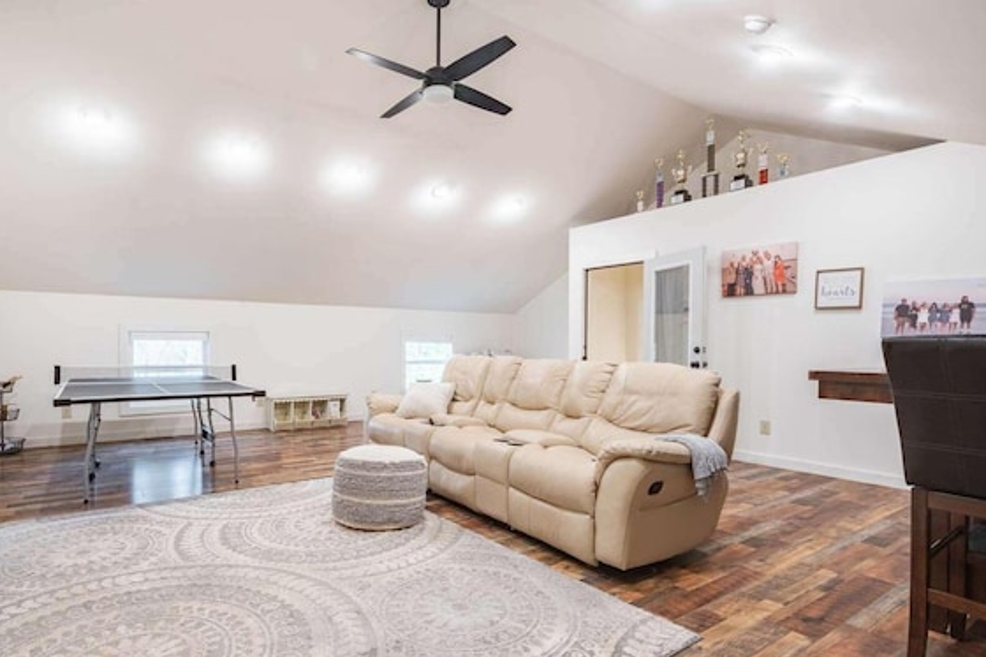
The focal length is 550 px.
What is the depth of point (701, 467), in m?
2.643
